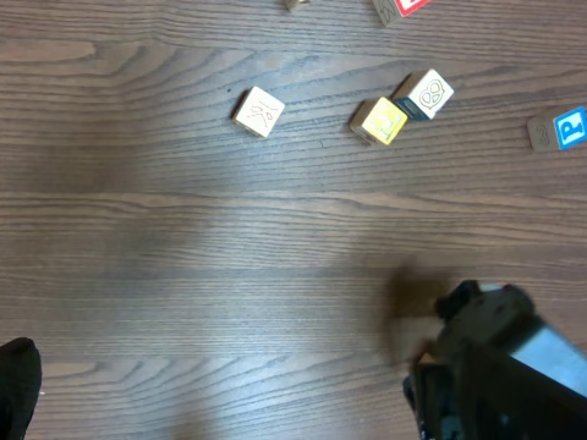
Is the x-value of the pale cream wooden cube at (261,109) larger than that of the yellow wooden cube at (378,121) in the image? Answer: No
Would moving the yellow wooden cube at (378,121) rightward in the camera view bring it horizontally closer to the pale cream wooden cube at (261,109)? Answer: No
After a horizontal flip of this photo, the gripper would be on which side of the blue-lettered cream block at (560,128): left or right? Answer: Right
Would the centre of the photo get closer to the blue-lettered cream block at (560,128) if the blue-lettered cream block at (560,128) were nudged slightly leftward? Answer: Yes
